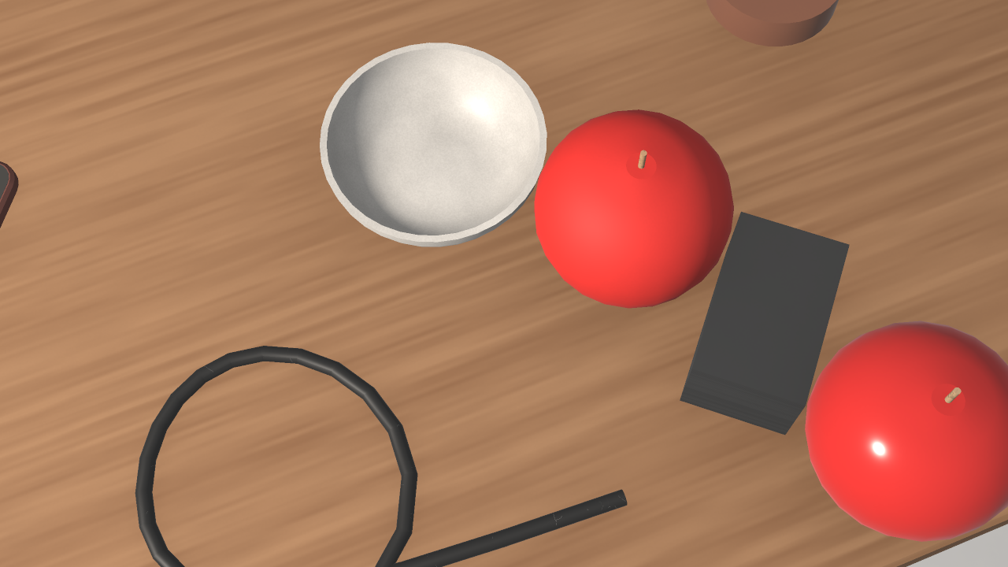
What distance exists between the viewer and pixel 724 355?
0.497 m

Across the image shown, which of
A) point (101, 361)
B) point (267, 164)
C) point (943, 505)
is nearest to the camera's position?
point (943, 505)

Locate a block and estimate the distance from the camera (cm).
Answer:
(765, 324), 50.2 cm

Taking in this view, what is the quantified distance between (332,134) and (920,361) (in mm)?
261

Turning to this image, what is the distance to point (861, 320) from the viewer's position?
54.6 cm

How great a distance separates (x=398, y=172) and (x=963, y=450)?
0.266 metres

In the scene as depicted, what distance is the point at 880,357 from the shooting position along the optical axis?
18.36 inches

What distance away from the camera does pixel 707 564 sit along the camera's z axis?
50.6 cm

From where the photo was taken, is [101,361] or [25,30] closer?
[101,361]

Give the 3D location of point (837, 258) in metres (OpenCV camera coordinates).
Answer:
(0.134, -0.010, 0.513)

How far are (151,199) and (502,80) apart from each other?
0.166 m

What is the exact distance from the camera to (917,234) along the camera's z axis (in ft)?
1.842

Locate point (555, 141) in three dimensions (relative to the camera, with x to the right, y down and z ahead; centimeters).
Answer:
(2.4, -6.5, 58.1)

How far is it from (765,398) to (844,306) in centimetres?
7.6

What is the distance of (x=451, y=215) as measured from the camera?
563 millimetres

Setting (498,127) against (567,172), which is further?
(498,127)

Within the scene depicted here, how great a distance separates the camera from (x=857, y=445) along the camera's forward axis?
460 mm

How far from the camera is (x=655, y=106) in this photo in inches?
23.14
